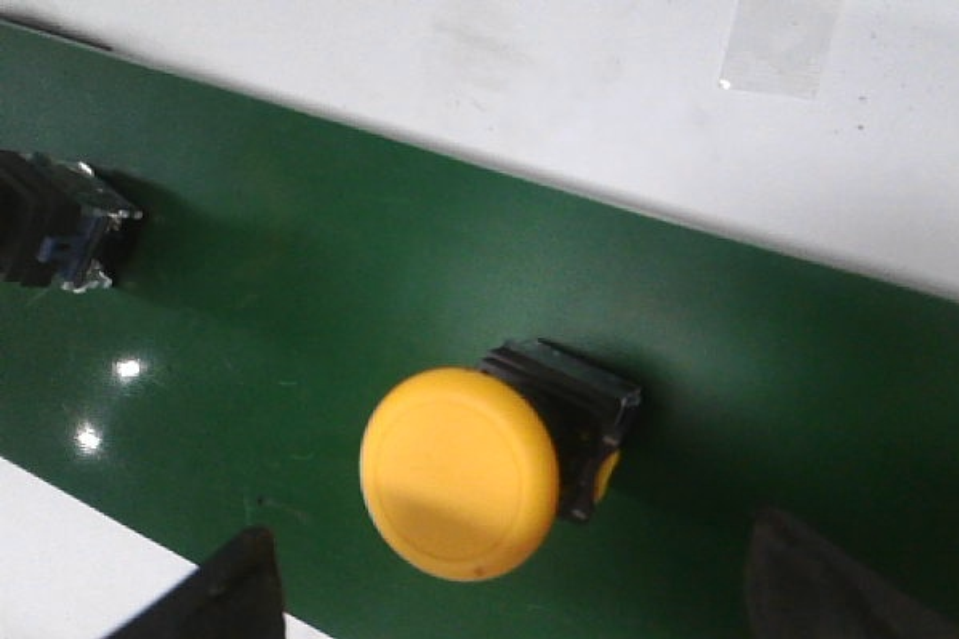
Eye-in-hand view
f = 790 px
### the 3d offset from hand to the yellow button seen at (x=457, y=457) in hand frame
Left by 1.3 cm, up by 0.4 cm, forward by 3.3 cm.

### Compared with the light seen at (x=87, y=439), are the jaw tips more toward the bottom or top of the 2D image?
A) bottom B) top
A

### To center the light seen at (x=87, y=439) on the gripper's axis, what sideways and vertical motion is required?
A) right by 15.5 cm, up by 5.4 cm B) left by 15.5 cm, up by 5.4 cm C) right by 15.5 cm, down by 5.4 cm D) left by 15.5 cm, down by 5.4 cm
D

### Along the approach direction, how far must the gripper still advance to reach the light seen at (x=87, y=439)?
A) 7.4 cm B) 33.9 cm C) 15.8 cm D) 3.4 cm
C

